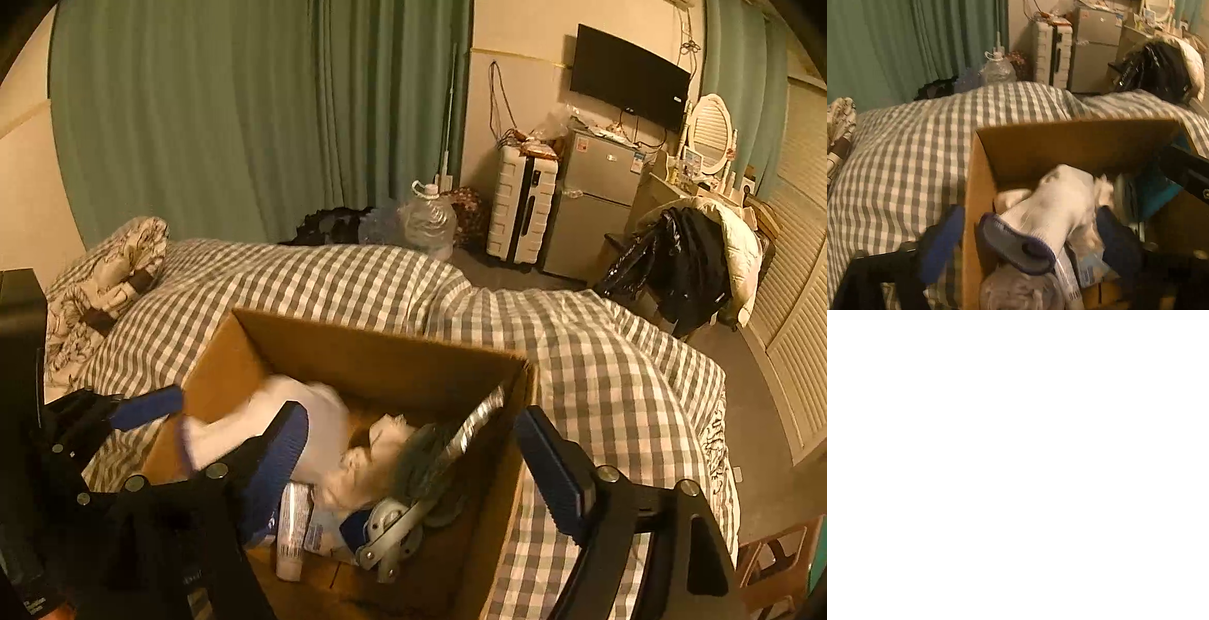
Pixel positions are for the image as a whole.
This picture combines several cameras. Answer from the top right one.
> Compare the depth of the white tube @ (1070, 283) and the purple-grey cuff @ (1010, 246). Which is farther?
white tube
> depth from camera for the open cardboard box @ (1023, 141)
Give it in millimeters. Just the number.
185
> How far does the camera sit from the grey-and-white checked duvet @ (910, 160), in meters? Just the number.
0.224
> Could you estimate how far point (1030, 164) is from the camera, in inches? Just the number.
8.5
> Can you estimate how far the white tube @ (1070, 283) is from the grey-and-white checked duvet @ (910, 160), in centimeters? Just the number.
23.7
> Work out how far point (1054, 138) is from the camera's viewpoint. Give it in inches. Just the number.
7.1
